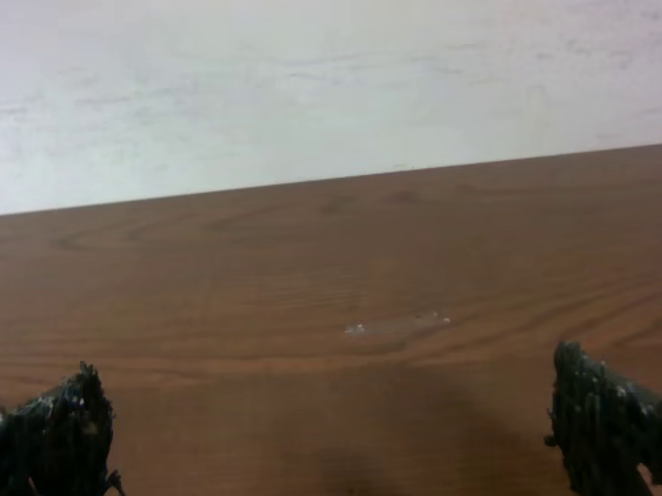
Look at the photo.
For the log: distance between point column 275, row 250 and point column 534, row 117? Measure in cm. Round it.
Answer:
38cm
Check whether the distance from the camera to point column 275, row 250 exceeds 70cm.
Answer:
no
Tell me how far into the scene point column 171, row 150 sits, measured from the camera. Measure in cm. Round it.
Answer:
58cm
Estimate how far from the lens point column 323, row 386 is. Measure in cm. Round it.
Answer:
31cm
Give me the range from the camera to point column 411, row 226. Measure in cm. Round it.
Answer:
48cm
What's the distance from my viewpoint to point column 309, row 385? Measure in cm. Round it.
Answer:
31cm
